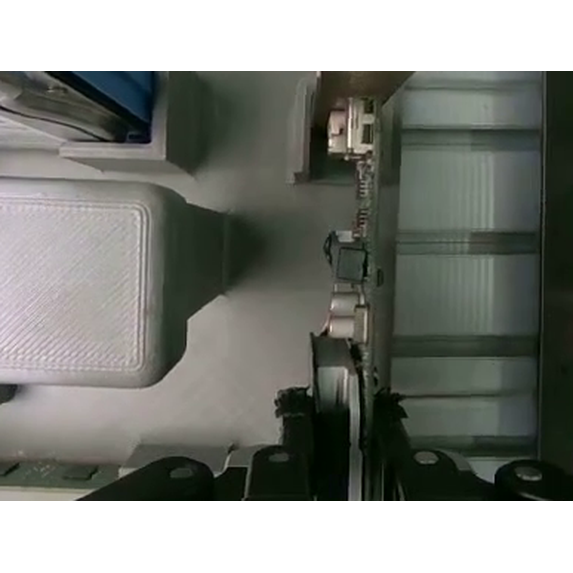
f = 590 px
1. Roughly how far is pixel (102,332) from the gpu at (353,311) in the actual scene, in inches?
3.4 inches.
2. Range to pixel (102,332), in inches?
3.1 inches.
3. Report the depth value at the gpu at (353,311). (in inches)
6.1 inches.
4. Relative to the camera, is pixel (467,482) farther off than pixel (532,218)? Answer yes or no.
No.
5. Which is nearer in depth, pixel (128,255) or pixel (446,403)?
Pixel (128,255).
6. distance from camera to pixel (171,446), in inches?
8.8 inches.
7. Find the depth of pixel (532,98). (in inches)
8.4 inches.
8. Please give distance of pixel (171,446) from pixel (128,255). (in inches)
6.3 inches.
